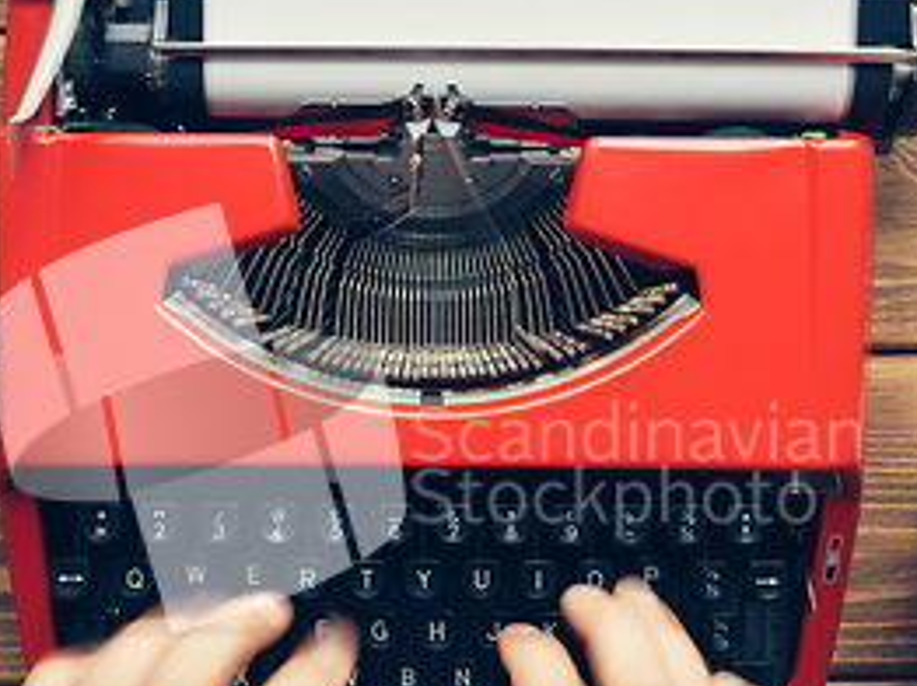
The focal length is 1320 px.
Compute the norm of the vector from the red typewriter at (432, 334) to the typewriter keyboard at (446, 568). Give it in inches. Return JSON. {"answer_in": 3.3}
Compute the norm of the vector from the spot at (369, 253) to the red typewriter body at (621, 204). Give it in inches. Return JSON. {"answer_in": 3.8}
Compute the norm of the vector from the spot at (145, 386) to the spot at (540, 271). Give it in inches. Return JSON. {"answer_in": 5.7}
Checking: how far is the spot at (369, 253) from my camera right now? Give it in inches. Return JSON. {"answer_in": 18.8}
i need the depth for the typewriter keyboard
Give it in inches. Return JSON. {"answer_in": 18.9}
